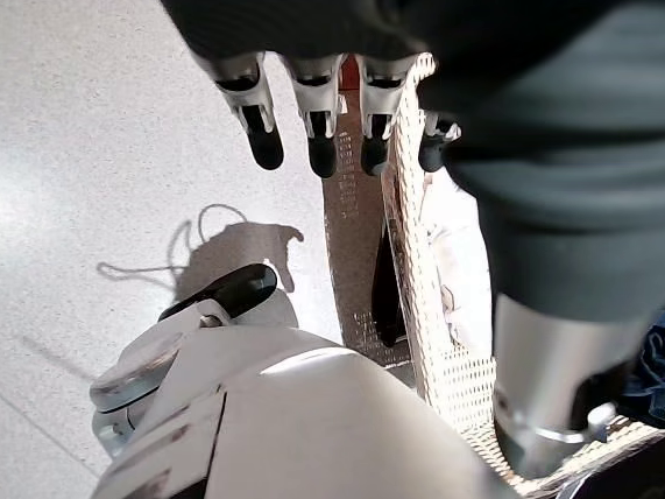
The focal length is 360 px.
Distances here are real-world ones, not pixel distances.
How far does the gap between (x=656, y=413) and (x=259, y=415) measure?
48.6 cm

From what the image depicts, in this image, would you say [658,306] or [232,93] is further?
[232,93]

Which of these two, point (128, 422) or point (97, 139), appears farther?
point (97, 139)

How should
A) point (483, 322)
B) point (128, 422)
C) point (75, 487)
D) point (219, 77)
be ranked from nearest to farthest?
point (219, 77)
point (128, 422)
point (483, 322)
point (75, 487)

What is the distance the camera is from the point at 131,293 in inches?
21.72

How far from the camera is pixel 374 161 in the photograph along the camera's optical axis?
19.2cm

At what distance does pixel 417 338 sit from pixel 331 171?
0.645 feet

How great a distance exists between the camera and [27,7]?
1.709 ft

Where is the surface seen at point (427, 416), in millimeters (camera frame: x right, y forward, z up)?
(24, 89, -42)

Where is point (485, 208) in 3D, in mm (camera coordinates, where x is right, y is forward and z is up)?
(29, 70, 8)

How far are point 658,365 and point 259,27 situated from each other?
0.501 metres

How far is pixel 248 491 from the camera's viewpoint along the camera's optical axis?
0.070 m

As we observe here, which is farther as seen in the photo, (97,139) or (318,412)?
(97,139)

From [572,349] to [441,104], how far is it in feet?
0.187

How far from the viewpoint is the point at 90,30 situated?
1.767 ft

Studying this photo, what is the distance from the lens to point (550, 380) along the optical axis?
0.273 feet

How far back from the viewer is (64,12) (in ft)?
1.741

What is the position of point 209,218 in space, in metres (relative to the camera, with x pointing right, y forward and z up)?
(-0.195, 0.576, 0.048)

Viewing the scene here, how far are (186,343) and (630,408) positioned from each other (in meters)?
0.468

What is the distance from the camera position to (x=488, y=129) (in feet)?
0.187

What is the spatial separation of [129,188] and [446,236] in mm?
471

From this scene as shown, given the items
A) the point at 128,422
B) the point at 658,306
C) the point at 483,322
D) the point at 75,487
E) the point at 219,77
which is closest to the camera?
the point at 658,306

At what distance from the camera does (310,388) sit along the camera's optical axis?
9.7 cm
